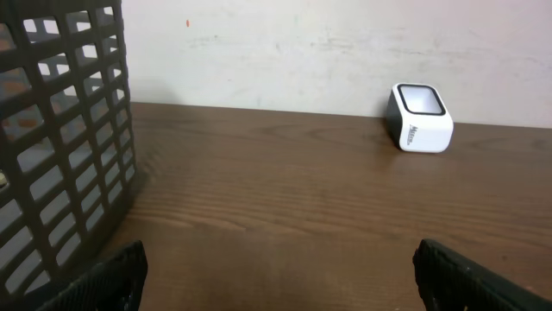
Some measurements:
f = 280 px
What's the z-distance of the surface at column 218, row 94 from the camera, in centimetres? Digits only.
58.1
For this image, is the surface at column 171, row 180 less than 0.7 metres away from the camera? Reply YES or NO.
YES.
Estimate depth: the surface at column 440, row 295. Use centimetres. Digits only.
8.2
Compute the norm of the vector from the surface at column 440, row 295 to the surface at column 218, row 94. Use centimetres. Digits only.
55.4
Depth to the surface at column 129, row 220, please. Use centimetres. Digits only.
31.9
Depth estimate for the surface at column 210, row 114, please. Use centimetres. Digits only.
57.0
